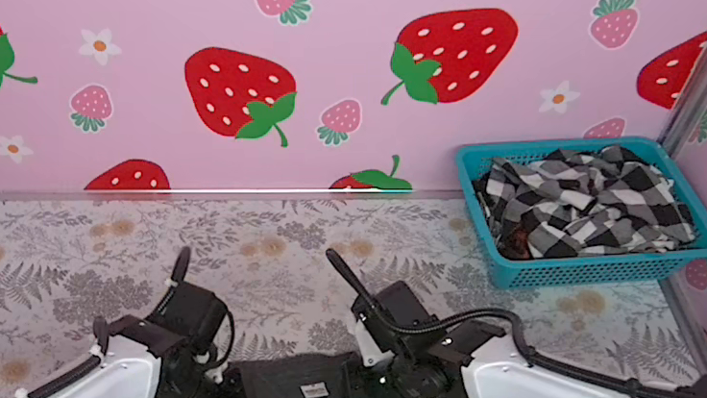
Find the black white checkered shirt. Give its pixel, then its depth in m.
(542, 206), 1.079 m
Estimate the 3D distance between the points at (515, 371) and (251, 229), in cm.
65.3
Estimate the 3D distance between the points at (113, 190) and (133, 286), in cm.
23.4
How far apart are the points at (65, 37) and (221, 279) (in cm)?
43.3
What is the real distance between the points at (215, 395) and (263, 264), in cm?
38.5
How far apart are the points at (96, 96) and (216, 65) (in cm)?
20.3
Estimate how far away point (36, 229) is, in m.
1.19
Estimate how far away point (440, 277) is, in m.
1.12
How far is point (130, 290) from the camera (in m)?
1.11
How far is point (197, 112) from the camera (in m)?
1.15
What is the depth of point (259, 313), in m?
1.08
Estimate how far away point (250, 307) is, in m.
1.09
